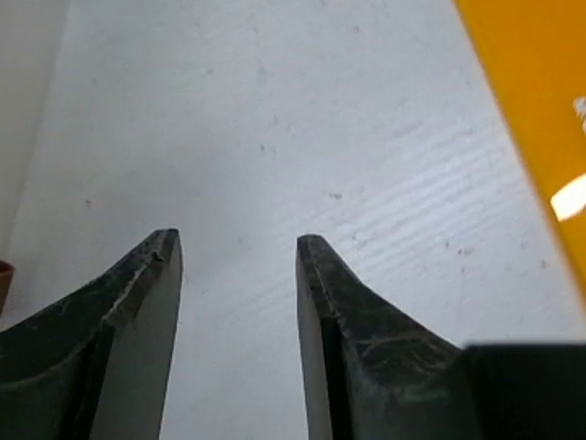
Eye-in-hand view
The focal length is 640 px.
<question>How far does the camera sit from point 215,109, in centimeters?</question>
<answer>24 centimeters</answer>
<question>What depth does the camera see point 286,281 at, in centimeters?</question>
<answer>25 centimeters</answer>
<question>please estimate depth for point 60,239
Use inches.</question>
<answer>9 inches</answer>
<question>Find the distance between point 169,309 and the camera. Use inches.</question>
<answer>6 inches</answer>
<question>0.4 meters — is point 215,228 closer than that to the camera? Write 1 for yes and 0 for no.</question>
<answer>1</answer>
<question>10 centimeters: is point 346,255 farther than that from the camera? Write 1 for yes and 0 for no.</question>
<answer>1</answer>
